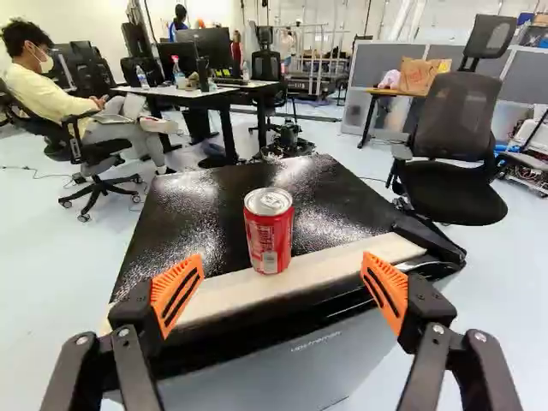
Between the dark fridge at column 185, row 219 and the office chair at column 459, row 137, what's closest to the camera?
dark fridge
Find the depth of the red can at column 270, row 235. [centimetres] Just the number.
22.3
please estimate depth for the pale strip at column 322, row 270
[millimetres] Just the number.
274
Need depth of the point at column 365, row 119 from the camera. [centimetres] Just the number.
312.5
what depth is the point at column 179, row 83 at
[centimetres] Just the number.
175.5
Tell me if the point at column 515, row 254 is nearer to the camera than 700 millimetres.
No
